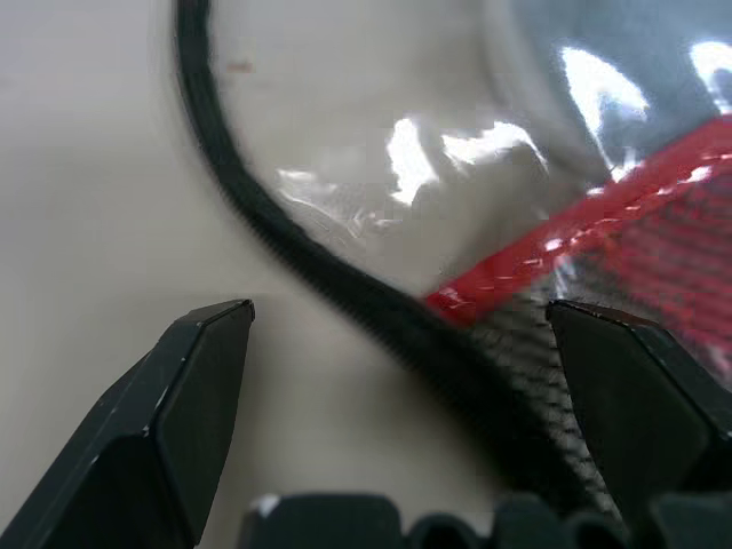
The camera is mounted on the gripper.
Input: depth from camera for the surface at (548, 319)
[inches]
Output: 3.8
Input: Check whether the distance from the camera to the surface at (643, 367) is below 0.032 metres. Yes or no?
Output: No.
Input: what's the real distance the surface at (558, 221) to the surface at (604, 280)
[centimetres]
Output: 1.8
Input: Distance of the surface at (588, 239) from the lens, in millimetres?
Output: 104
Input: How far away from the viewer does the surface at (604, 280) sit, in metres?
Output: 0.105
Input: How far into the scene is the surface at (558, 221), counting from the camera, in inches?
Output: 4.1
